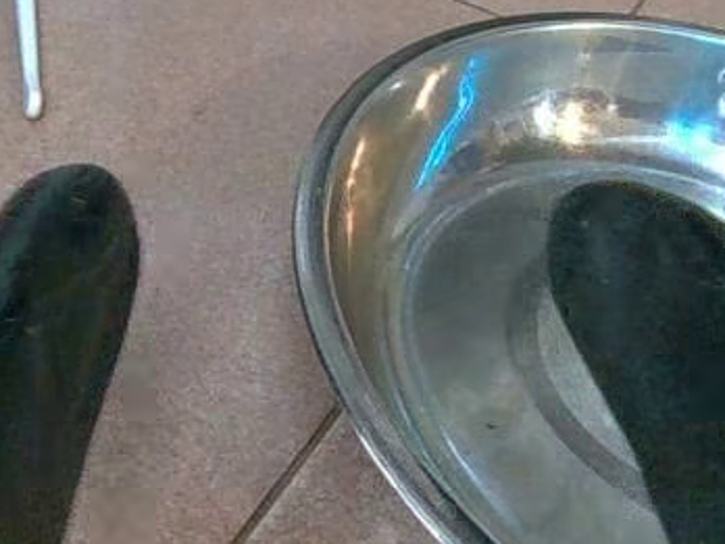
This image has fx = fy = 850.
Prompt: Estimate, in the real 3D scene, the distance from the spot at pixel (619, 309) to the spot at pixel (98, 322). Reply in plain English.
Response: Best guess: 56mm.

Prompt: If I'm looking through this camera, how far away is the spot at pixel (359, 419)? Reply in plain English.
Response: The depth is 116mm.

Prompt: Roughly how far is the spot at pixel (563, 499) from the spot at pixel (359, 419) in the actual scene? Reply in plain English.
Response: Estimated: 48mm.

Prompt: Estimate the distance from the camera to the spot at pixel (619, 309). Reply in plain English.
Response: Estimated at 94mm.

